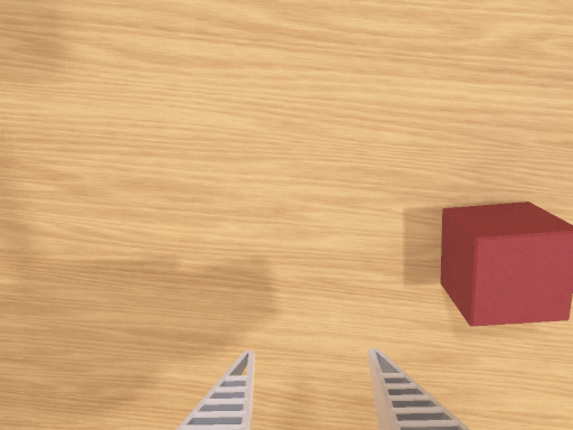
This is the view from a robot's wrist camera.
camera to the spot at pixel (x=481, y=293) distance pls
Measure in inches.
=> 6.8 inches.
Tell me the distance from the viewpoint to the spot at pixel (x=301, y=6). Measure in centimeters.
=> 17.9 centimeters.
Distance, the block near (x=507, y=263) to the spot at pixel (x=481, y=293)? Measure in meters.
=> 0.016 meters.
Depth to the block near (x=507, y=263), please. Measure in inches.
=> 6.7 inches.
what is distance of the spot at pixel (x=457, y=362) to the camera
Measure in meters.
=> 0.234 meters.
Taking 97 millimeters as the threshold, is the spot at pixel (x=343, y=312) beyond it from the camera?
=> Yep.
